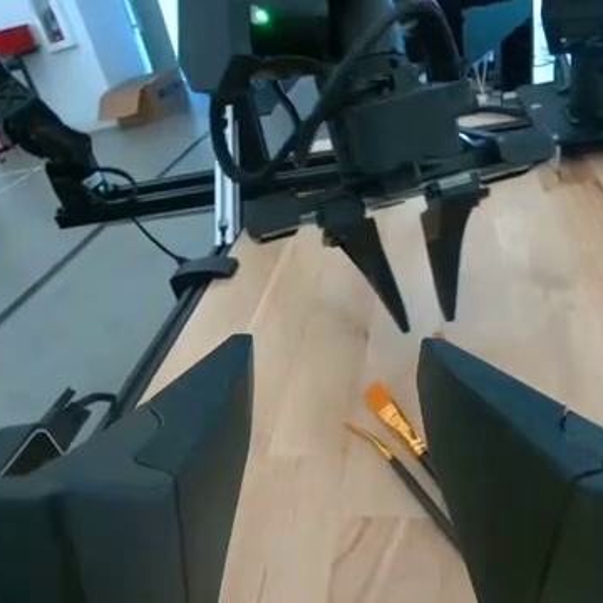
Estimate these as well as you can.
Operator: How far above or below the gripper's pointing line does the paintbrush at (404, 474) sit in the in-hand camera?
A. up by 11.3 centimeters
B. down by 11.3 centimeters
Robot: B.
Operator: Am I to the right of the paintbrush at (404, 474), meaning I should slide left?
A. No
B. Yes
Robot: A.
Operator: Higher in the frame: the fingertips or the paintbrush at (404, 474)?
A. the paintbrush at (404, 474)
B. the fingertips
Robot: B.
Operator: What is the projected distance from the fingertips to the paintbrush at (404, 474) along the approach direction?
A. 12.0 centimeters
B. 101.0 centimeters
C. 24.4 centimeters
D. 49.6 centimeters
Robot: A.
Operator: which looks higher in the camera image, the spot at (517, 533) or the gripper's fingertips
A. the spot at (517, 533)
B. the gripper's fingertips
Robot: B.
